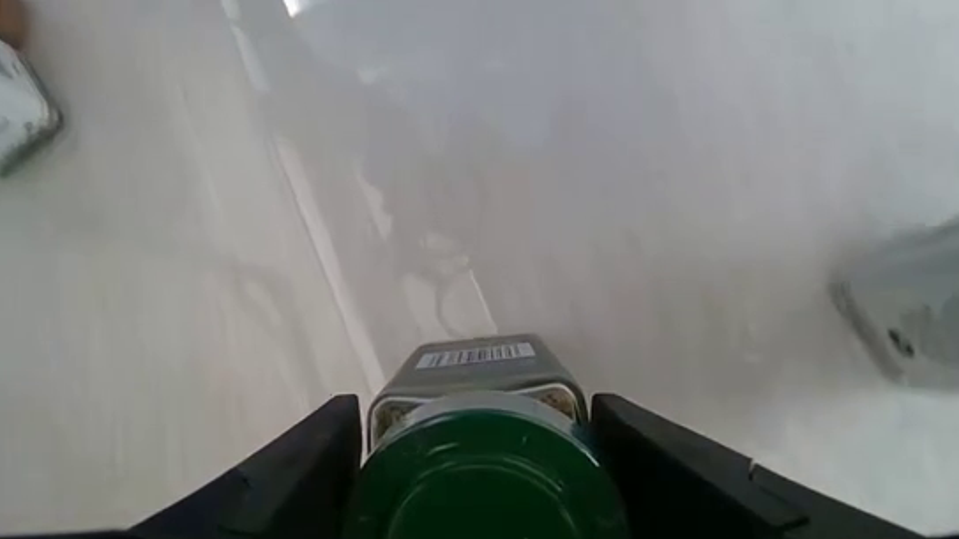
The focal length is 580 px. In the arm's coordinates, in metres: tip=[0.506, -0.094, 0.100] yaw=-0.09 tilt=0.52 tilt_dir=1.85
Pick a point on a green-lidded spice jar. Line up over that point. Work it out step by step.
Green-lidded spice jar: at (484, 538)
Going straight down, the gripper lands at: (482, 416)
Gap right in the image: about 0.003 m
Gap up in the image: about -0.016 m
Image right, in the arm's axes = (cos(yaw), sin(yaw)) = (cos(-0.09), sin(-0.09)) = (0.996, -0.090)
Image up, in the arm's axes = (-sin(yaw), cos(yaw)) = (0.090, 0.996)
Move = gap right * image right + gap up * image up = 0.003 * (0.996, -0.090) + (-0.016) * (0.090, 0.996) = (0.002, -0.016) m
Target = tip + move = (0.506, -0.094) + (0.002, -0.016) = (0.508, -0.110) m
Distance to move = sqrt(0.002^2 + (-0.016)^2) = 0.016 m
Already lined up (within 0.02 m)? 0.016 < 0.02, so yes
